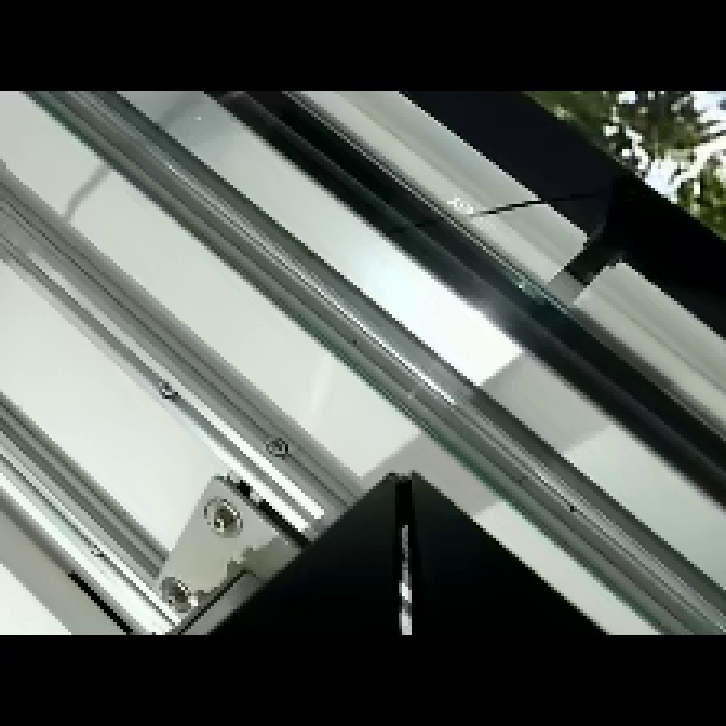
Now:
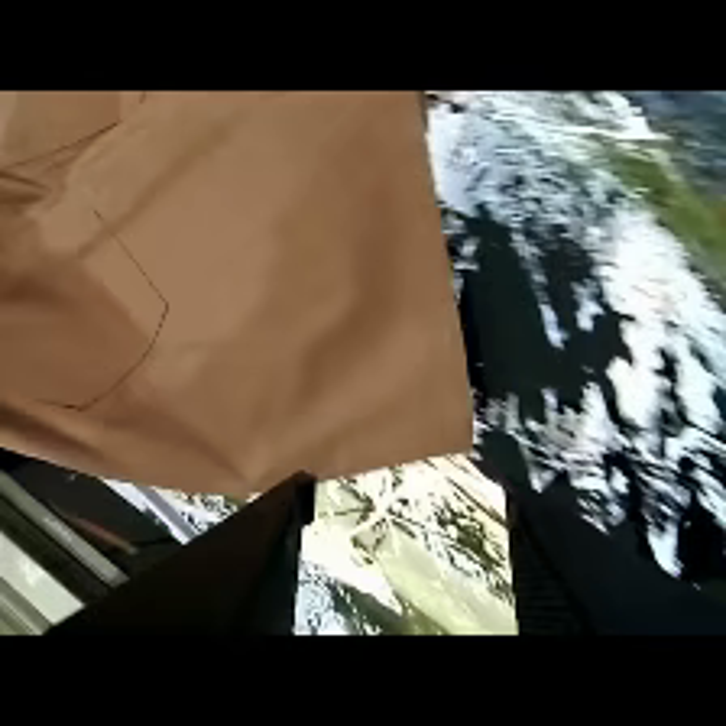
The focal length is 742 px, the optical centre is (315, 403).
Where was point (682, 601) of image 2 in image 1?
on the gripper
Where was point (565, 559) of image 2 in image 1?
on the gripper
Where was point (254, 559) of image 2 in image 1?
on the gripper
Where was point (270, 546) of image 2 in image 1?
on the gripper
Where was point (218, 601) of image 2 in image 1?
on the gripper
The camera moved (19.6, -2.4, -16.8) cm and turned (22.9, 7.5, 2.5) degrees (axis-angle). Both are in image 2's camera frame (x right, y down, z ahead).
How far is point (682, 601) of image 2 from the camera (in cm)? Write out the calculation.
Same point in image 1: it moves with the camera, so can't triangulate
Depth by eye ≈ 10.7 cm
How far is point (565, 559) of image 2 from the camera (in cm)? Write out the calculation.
Same point in image 1: it moves with the camera, so can't triangulate
Depth by eye ≈ 12.3 cm
